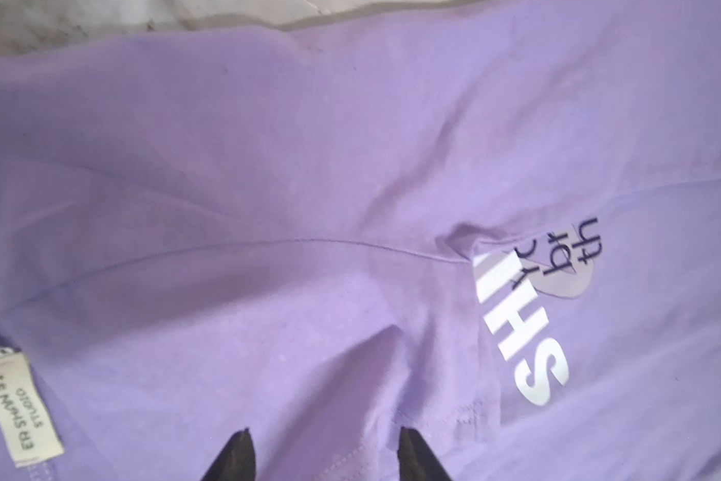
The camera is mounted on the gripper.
### Does the purple cloth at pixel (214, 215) lie left or right of the jaws?
Left.

### Is the purple cloth beyond where the jaws end up after a 5 cm advance along their pointing direction?
Yep.

